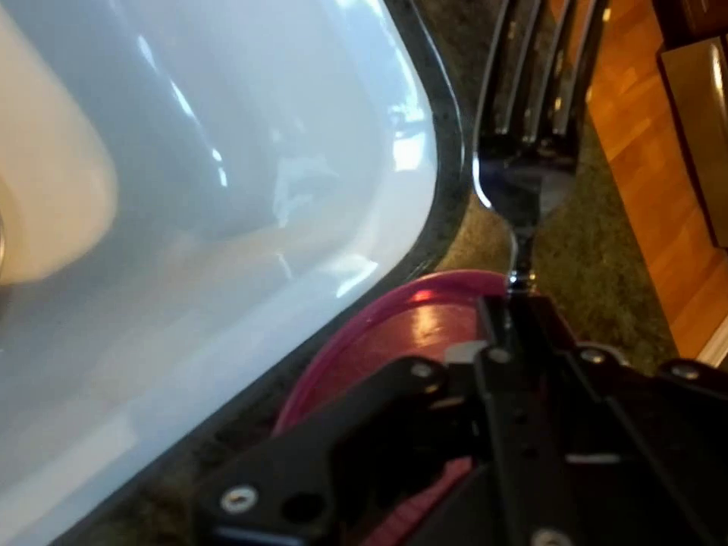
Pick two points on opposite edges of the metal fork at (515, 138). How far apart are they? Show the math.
Actual span ≈ 3.0 cm
Edges: (475, 130), (579, 152)
Span in the image = √((579 − 475)² + (152 − 130)²) = 106 px
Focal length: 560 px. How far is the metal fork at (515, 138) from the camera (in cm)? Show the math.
Distance from the camera = focal length × actual span ÷ span in the image = 560 × 3.0 ÷ 106 = 15.8 cm
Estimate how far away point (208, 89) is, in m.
0.36
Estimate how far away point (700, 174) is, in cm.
184.3
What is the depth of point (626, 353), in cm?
34.5
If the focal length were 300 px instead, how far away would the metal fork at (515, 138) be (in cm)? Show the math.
Distance from the camera = focal length × actual span ÷ span in the image = 300 × 3.0 ÷ 106 = 8.5 cm
